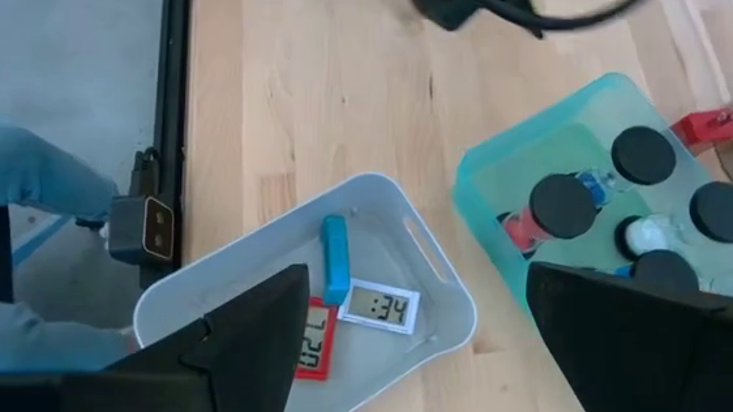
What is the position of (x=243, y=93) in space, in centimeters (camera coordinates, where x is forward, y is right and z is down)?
(41.2, -11.8, -10.8)

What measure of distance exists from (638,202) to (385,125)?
257 mm

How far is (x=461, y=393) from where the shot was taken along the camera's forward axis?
34.1 cm

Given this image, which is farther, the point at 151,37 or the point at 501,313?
the point at 151,37

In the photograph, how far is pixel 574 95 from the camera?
36.1 centimetres

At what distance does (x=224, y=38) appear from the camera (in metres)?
0.429

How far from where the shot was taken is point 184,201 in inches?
14.90

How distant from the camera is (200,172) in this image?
0.386 metres

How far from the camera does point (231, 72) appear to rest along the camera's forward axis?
16.46 inches

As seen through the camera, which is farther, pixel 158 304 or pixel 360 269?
pixel 360 269

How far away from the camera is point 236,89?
413mm

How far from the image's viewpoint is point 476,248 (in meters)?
0.378

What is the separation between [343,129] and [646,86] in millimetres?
330

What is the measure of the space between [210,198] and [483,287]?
253 mm

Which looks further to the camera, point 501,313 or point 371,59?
point 371,59

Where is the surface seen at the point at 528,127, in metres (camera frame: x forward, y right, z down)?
(0.365, 0.142, -0.069)

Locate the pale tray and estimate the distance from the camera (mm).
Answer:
(414, 247), 332 mm

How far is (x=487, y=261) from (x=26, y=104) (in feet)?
4.086
